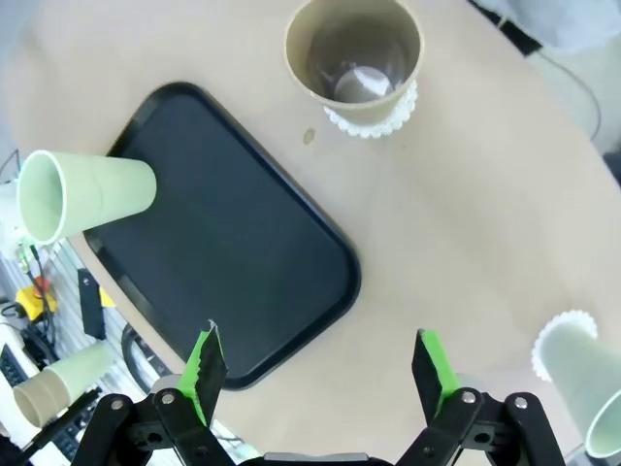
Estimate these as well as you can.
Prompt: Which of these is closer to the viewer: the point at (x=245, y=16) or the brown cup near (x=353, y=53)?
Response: the brown cup near (x=353, y=53)

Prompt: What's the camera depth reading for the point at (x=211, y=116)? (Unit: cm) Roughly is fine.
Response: 37 cm

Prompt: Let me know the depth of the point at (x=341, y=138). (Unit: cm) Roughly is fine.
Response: 35 cm

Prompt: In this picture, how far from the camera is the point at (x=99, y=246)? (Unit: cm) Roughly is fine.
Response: 42 cm

